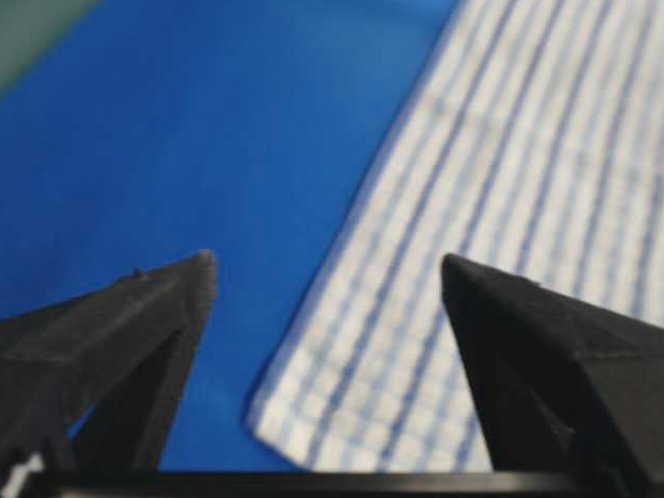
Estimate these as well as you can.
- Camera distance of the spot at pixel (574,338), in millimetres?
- Estimated at 102 millimetres.
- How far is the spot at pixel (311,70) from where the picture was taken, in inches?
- Depth: 15.3 inches.
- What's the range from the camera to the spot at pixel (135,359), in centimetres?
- Its depth is about 11.6 centimetres.
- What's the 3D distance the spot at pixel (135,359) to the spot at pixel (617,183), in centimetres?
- About 30.4 centimetres.
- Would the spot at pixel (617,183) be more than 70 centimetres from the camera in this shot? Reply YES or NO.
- NO.
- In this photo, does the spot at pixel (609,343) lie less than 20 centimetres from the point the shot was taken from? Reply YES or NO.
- YES.
